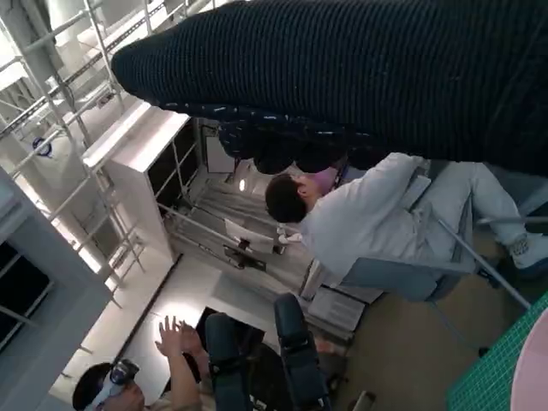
Looking at the white coat near (377,223) and the spot at pixel (288,58), what sits nearer the lens is the spot at pixel (288,58).
The estimated depth of the spot at pixel (387,219) from the camera is 1020 mm.
As for the spot at pixel (409,34) and the spot at pixel (405,287), the farther away is the spot at pixel (405,287).
Relative to the camera, the spot at pixel (363,38) sits at a depth of 62 mm.
